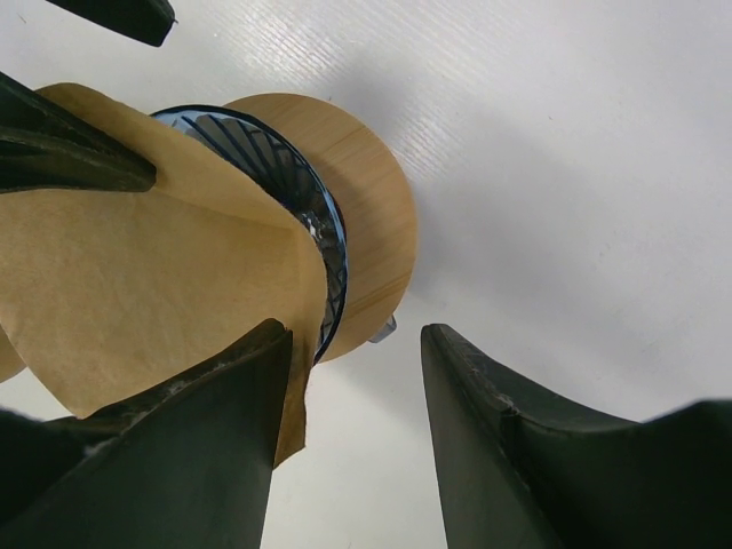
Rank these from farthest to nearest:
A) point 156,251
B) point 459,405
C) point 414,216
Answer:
point 414,216
point 156,251
point 459,405

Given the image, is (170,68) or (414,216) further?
(170,68)

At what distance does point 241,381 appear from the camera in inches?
3.56

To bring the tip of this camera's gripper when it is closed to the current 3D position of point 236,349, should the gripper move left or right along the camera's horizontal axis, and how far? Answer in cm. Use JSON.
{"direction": "left", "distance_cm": 2.8}

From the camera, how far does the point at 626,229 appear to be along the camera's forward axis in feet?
0.87

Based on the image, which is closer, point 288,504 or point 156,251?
point 156,251

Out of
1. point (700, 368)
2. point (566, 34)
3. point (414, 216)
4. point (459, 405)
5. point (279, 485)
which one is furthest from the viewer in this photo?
point (279, 485)

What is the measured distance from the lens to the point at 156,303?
14.8 centimetres

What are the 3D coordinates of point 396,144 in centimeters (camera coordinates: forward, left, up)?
(27.3, -2.0, 7.7)

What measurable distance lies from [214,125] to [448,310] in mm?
194

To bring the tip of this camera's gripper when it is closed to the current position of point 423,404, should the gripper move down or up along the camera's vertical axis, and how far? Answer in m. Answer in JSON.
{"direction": "down", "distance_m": 0.072}

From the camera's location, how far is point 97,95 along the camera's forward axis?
11.6 cm

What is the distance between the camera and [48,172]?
11.7cm

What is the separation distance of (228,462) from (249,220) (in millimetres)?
86

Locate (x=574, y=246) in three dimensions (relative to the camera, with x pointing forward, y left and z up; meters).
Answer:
(0.270, -0.128, 0.015)

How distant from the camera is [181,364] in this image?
0.494 ft

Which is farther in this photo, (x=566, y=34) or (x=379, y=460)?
(x=379, y=460)

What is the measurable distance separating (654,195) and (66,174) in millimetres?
286

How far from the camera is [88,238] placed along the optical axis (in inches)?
5.51

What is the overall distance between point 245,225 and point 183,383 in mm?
72

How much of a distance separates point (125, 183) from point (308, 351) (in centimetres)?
7.3

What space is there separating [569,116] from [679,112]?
5.9 cm

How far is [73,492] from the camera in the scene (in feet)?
0.14

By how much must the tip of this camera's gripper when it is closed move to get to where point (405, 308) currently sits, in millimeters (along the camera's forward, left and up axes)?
(142, -30, -6)

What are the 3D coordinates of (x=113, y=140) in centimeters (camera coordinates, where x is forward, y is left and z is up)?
(12.3, 6.9, 3.6)

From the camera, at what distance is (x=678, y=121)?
249mm

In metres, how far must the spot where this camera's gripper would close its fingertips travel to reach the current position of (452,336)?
0.04
